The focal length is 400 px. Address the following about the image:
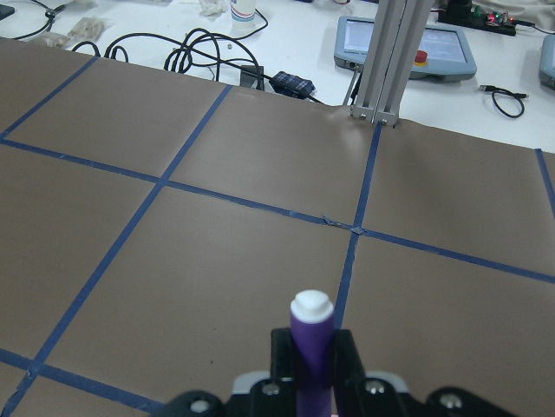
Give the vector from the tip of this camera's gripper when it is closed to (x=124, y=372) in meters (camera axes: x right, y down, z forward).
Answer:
(-0.147, 0.083, 0.187)

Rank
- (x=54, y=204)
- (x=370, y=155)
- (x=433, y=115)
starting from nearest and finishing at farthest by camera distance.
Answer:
(x=54, y=204)
(x=370, y=155)
(x=433, y=115)

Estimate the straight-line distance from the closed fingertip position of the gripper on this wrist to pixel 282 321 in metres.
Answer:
0.232

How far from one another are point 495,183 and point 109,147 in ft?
1.692

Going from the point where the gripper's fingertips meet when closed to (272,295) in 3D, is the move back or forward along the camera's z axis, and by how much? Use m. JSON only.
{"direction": "forward", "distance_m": 0.244}

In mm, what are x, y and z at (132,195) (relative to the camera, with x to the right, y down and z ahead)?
(-177, -17, 483)

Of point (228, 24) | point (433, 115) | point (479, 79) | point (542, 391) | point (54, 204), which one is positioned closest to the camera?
point (542, 391)

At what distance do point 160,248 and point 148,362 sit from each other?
12.5cm

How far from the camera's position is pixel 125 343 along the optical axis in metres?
0.364

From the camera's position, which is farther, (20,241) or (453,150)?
(453,150)

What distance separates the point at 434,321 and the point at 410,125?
319 mm

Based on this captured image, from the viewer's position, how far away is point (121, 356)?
1.167 ft

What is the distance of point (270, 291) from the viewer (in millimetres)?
408

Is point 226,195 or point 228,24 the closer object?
point 226,195

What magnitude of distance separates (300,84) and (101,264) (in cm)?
50.0

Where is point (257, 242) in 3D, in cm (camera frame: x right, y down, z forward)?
(-2.4, 3.6, 44.7)

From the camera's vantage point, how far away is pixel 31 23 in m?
0.903

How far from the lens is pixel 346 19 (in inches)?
37.17

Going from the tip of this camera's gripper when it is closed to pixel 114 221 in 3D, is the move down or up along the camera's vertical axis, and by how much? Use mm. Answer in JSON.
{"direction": "up", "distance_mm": 45}

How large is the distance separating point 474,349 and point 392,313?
80 mm

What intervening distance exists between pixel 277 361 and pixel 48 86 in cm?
65.4

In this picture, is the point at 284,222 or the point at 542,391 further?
the point at 284,222

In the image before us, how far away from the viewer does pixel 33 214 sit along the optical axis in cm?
45.5

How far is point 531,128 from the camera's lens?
75.0cm

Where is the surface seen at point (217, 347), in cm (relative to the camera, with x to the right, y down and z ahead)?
(-5.7, 12.5, 36.7)

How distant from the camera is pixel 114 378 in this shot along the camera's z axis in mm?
343

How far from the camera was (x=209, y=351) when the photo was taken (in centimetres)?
36.4
